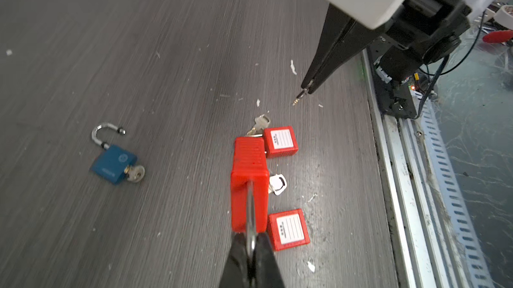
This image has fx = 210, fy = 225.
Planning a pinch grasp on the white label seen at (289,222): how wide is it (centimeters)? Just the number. 2.9
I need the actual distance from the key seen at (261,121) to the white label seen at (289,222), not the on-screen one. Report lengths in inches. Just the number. 5.8
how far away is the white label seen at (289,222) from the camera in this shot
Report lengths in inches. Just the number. 10.4
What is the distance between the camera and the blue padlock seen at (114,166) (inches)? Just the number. 10.4
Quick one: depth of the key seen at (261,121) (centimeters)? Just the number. 34.8
